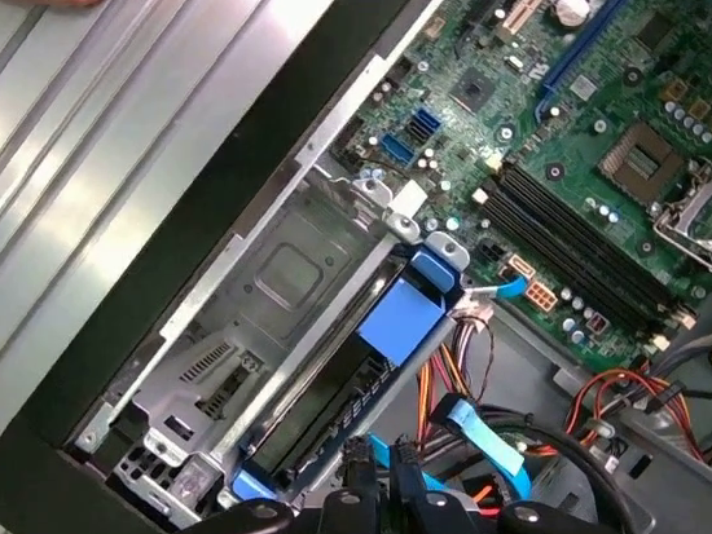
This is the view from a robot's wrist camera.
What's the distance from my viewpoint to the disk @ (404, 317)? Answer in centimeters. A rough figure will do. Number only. 19
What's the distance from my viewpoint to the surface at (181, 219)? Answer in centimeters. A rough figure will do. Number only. 17
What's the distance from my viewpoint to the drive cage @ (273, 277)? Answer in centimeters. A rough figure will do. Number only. 35
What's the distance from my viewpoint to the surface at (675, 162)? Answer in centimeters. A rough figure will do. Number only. 33
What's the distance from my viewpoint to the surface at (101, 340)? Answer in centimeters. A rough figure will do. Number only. 17
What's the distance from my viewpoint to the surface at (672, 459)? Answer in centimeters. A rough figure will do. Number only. 27
